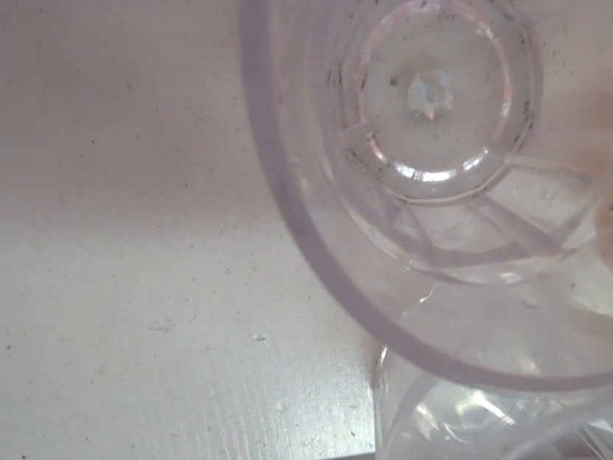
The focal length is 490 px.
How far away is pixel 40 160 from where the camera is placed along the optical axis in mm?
148

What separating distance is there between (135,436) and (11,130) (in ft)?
0.30

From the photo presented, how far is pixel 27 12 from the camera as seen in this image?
142 mm

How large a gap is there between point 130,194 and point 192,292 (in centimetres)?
3.1

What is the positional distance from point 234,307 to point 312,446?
5.3cm

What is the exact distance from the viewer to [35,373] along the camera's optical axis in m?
0.16

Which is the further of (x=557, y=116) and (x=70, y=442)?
(x=70, y=442)

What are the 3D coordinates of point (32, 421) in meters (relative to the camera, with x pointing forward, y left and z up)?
(0.163, 0.085, -0.057)

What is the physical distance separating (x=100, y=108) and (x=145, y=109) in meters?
0.01

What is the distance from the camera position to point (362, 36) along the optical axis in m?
0.14

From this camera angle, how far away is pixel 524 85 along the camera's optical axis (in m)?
0.14

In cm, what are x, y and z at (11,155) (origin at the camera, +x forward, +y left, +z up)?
(14.8, 7.8, 1.8)

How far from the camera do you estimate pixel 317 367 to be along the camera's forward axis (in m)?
0.16

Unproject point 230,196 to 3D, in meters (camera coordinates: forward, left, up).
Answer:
(0.149, 0.021, 0.008)

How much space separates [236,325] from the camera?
15.6 cm

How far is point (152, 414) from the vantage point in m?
0.16

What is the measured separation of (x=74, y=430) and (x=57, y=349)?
1.03 inches

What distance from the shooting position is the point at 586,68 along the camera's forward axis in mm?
140

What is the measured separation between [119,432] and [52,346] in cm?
3.3
